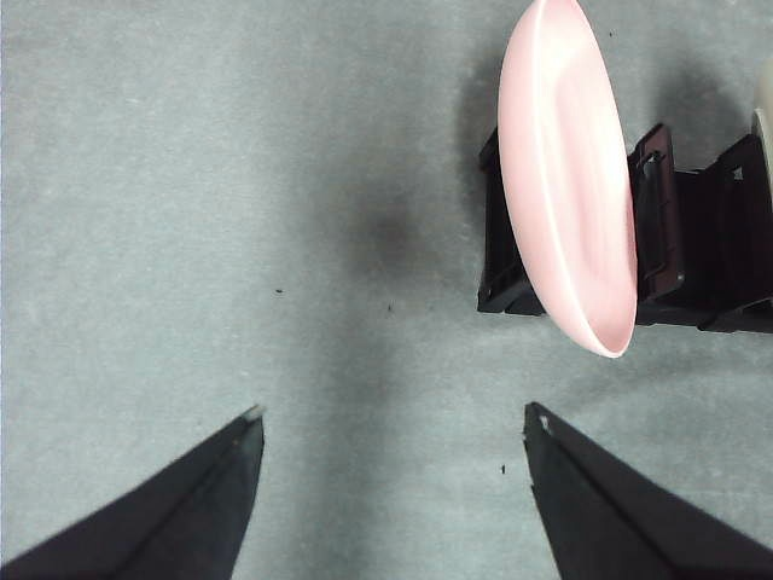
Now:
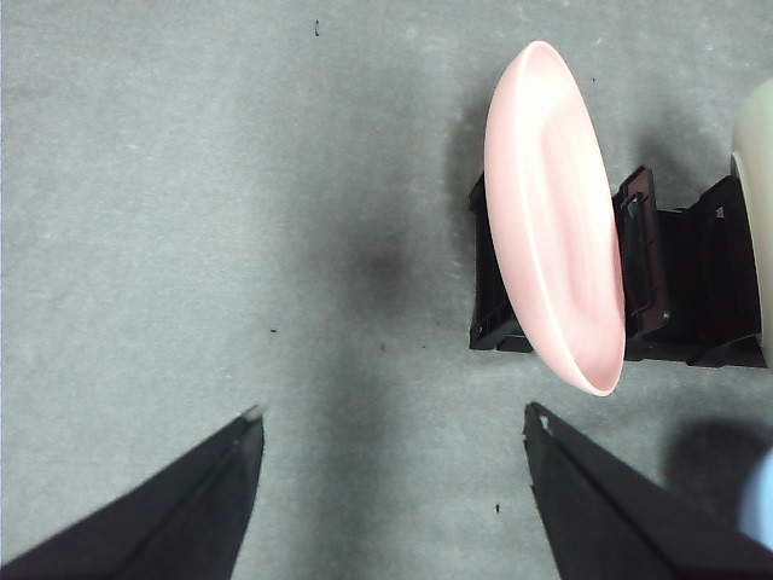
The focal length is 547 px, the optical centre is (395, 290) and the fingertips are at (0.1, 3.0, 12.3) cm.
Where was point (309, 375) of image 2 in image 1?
[316, 335]
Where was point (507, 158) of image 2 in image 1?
[521, 117]
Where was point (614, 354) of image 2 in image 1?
[625, 316]
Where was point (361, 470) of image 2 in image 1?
[368, 430]
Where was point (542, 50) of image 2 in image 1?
out of view
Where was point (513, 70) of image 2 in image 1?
[529, 22]
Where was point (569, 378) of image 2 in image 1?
[579, 340]
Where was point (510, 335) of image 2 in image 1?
[519, 297]
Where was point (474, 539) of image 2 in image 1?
[479, 498]
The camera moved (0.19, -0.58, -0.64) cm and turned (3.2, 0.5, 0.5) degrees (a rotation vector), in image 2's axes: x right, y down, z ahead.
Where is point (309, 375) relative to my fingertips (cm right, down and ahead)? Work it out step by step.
In image 1: (316, 335)
Lens distortion: small
Without the rotation = (316, 335) rotated by (-3.2, -0.5, -0.5) degrees = (311, 367)
Disparity in y = 367 - 375 = -8 px, too small to triangulate
Depth ≈ 35.7 cm
Right of the camera = (x - centre x) * depth / focal length = (309 - 395) * 35.7 / 547 = -5.6 cm
Down from the camera = (y - centre y) * depth / focal length = (375 - 290) * 35.7 / 547 = 5.5 cm
Offset = (right, down, depth) - fingertips = (-5.6, 5.5, 35.7) - (0.1, 3.0, 12.3) = (-5.7, 2.5, 23.4) cm
Between the fingers? no
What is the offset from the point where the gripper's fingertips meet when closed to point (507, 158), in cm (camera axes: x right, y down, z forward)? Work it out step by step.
In image 1: (521, 117)
Lens distortion: small
Without the rotation = (521, 117) rotated by (-3.2, -0.5, -0.5) degrees = (513, 149)
Disparity in y = 149 - 158 = -9 px, too small to triangulate
Depth ≈ 24.7 cm
Right of the camera = (x - centre x) * depth / focal length = (507 - 395) * 24.7 / 547 = 5.1 cm
Down from the camera = (y - centre y) * depth / focal length = (158 - 290) * 24.7 / 547 = -6.0 cm
Offset = (right, down, depth) - fingertips = (5.1, -6.0, 24.7) - (0.1, 3.0, 12.3) = (5.0, -9.0, 12.4) cm
Between the fingers? no
